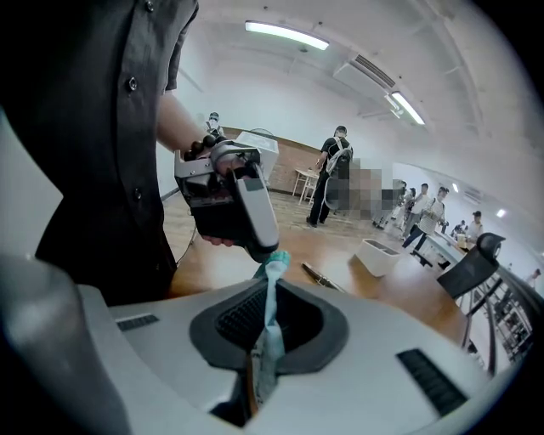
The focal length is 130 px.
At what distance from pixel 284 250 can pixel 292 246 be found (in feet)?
0.114

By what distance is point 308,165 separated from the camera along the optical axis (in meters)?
3.186

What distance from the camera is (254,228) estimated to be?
11.5 centimetres

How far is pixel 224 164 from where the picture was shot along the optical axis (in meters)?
0.150

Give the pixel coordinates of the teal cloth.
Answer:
(274, 273)

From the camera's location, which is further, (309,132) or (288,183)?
(288,183)

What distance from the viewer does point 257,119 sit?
2542 millimetres

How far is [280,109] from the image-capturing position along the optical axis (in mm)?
2458

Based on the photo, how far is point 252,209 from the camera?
0.397 ft

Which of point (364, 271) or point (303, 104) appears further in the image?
point (303, 104)

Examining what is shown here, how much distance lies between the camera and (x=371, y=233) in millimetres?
2501

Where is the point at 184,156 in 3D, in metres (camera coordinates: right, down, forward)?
(-0.132, -0.088, 0.163)

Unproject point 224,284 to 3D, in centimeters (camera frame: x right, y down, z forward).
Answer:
(-8.8, 13.1, 21.4)

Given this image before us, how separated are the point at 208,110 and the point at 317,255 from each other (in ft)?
11.690

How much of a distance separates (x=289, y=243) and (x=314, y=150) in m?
3.307

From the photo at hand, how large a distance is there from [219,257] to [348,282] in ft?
1.057

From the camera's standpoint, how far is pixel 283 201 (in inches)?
116.53

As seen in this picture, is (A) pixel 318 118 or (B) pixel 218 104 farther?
(A) pixel 318 118
